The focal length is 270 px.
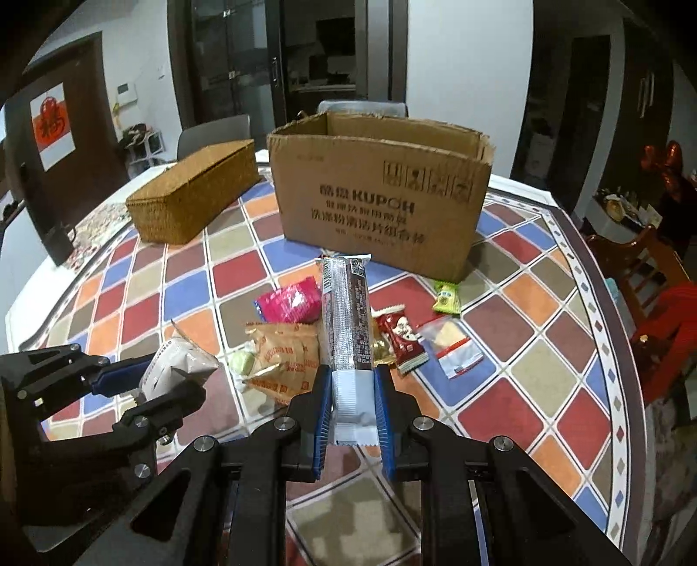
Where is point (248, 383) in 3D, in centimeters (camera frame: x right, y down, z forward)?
(-7.7, 6.2, 18.2)

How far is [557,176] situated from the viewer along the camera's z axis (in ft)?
7.39

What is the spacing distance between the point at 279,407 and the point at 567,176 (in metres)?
3.34

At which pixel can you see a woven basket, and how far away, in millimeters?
(196, 197), 362 millimeters

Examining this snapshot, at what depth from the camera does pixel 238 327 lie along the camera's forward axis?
0.861 ft

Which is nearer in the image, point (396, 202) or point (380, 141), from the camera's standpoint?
point (380, 141)

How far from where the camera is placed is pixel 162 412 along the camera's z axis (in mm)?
98

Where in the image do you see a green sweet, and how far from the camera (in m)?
(446,297), 0.268 m

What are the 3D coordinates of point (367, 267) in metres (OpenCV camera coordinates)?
(0.018, -0.039, 0.319)

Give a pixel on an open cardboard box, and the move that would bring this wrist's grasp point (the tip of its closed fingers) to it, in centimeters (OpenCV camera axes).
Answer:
[374,214], offset (2.2, -12.5, 13.9)

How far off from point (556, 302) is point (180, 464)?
0.39 metres

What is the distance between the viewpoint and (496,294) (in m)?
0.29

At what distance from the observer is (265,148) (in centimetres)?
158.0

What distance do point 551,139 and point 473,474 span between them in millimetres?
3702

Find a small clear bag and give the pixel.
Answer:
(454,344)

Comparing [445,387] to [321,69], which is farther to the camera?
[321,69]

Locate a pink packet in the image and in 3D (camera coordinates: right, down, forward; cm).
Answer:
[289,303], at (-5.9, 0.3, 24.7)

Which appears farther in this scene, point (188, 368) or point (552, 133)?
point (552, 133)

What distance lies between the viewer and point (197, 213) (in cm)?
37.4

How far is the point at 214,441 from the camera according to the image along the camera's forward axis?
0.07m

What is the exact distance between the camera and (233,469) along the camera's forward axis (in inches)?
2.48

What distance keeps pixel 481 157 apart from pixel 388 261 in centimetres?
17.9
